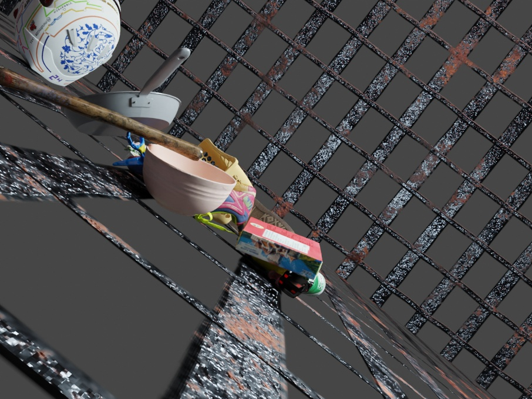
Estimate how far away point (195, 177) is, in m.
0.795
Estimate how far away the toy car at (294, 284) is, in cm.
92.0
